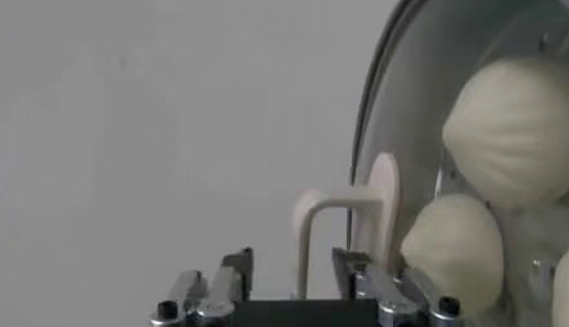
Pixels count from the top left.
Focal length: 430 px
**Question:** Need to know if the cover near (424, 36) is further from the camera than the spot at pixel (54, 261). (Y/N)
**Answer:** N

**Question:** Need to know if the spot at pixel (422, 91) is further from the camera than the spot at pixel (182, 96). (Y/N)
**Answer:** N

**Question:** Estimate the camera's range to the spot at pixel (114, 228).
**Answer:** The camera is separated from the spot at pixel (114, 228) by 50.9 centimeters.

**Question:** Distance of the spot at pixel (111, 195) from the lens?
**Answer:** The distance between the camera and the spot at pixel (111, 195) comes out to 50.3 centimeters.

